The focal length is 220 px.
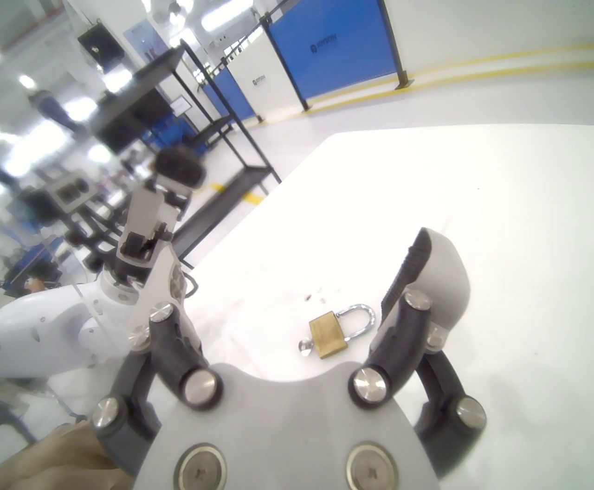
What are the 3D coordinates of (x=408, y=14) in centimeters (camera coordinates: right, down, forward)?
(90.4, -174.0, 162.3)

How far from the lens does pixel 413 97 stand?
182.1 centimetres

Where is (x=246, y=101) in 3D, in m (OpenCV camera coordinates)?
(-0.813, -2.285, 3.764)

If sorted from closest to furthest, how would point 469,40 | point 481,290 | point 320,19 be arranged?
point 481,290
point 469,40
point 320,19

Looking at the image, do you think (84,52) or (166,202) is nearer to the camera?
(166,202)

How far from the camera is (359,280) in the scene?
29.0 cm

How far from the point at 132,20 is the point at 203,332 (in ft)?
16.663

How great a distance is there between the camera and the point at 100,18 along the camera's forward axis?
9.852 feet

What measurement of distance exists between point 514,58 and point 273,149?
233.9 cm

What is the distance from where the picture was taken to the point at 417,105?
1706mm

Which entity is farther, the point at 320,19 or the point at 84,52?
the point at 84,52

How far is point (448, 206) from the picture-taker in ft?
0.958

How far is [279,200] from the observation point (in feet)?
1.805

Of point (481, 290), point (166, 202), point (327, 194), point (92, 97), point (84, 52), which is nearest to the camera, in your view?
point (481, 290)

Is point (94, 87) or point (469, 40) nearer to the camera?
point (469, 40)

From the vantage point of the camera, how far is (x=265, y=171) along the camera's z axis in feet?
4.481

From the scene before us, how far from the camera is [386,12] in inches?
66.97

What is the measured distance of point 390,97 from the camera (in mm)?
2044

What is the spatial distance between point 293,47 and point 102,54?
125.22 inches

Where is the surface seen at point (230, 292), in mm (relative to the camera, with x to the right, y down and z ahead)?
(-116, 104, 410)

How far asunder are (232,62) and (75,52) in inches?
103.15

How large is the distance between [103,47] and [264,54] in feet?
8.893

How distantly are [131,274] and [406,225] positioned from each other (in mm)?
353
